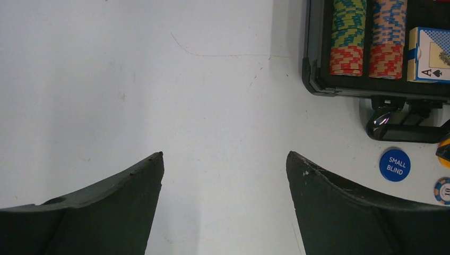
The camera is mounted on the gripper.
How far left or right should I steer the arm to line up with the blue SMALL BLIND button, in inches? Laterally, the blue SMALL BLIND button lies away from the gripper tips by 10.1 in to the right.
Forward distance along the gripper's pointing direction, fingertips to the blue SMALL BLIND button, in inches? To be level with the blue SMALL BLIND button, the gripper must still advance 3.9 in.
